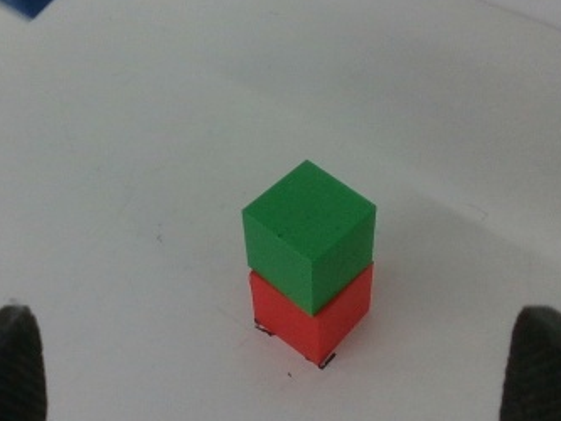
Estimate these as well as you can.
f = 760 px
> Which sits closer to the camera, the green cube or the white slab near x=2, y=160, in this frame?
The green cube
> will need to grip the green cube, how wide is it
2.7 in
